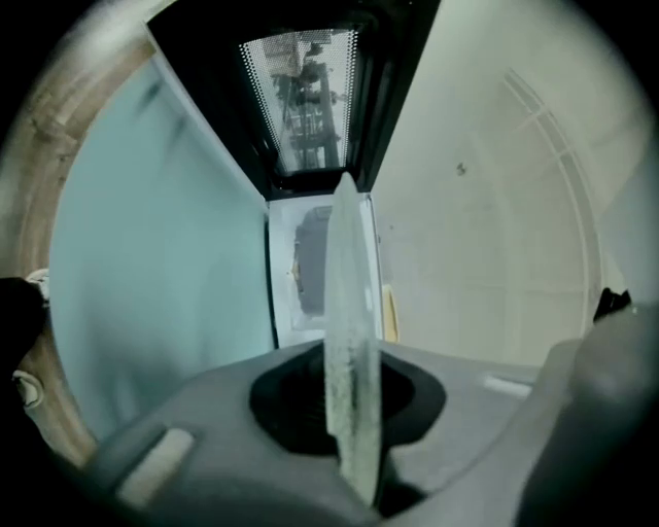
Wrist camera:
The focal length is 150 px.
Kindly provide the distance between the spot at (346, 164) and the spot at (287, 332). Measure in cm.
39.4 centimetres

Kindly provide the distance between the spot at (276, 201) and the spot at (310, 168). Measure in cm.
12.9 centimetres

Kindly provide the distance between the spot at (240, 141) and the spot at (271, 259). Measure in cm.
25.8 centimetres

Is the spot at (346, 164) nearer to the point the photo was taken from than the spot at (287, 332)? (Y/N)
Y

